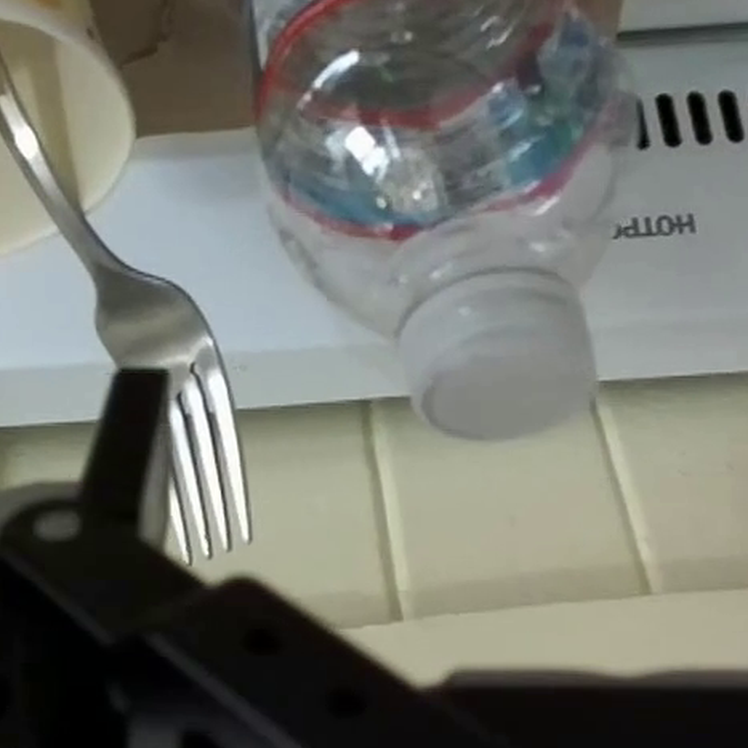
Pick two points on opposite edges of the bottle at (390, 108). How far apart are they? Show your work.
Real size ≈ 5.8 cm
Opposite edges: (261, 155), (600, 32)
Size in pixels = √((600 - 261)² + (155 - 32)²) = 361 px
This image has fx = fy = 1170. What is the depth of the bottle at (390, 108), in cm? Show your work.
Depth = focal length · real size / size in pixels = 1170 · 5.8 / 361 = 18.8 cm
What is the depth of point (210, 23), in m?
0.270
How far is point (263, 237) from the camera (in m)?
0.401
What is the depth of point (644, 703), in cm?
9.4
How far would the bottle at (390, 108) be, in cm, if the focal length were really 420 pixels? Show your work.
Depth = focal length · real size / size in pixels = 420 · 5.8 / 361 = 6.7 cm
